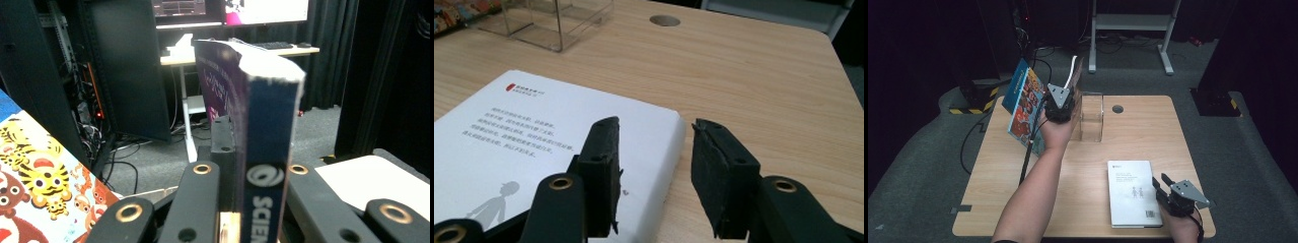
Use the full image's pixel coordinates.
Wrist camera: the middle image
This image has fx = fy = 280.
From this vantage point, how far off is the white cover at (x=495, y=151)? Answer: Maybe 153 mm.
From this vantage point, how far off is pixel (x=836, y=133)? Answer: Maybe 261 mm.
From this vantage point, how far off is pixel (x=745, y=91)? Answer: Maybe 304 mm.
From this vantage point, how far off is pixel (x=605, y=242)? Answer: Maybe 121 mm.
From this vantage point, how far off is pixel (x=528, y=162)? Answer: Maybe 149 mm.
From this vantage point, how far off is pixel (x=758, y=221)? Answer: Maybe 71 mm.
